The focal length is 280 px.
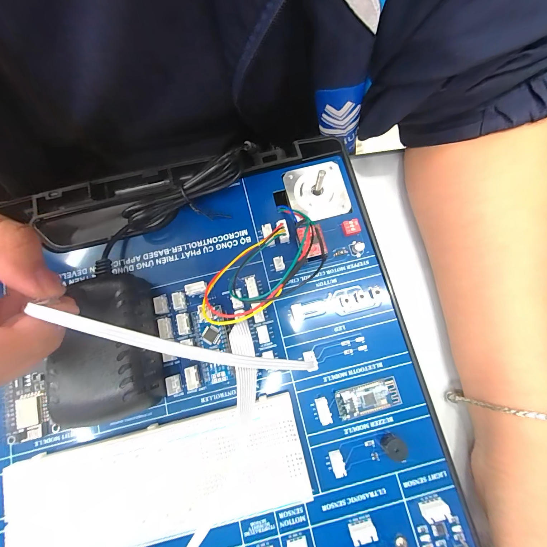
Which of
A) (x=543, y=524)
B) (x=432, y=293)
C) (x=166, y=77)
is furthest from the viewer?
(x=432, y=293)

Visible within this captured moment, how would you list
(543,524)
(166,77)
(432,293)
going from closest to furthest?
(543,524) → (166,77) → (432,293)

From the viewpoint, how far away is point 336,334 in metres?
0.177

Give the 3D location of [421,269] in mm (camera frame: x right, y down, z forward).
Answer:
(120, -3, 224)

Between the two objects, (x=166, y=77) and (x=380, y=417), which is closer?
(x=380, y=417)

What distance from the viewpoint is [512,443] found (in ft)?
0.492

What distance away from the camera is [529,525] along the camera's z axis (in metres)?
0.135

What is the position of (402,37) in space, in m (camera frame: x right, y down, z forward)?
(0.071, -0.130, 0.152)

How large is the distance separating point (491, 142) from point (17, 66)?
0.926 feet

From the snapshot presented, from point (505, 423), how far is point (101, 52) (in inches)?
12.71

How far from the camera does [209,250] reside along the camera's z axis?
0.628ft

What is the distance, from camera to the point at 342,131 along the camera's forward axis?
8.59 inches

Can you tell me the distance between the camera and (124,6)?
153 mm

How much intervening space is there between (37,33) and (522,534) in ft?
1.183

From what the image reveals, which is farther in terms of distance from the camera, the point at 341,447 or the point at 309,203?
the point at 309,203

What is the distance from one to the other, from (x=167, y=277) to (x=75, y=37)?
147 millimetres

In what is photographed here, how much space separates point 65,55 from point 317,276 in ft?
0.664

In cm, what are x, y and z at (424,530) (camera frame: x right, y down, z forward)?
(8.2, 14.0, 15.0)

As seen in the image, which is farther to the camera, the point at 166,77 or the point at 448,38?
the point at 166,77

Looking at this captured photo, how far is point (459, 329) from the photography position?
0.187 m

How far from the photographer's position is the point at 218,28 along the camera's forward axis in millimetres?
166

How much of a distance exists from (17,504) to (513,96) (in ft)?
1.216

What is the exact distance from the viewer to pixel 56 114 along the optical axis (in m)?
0.183
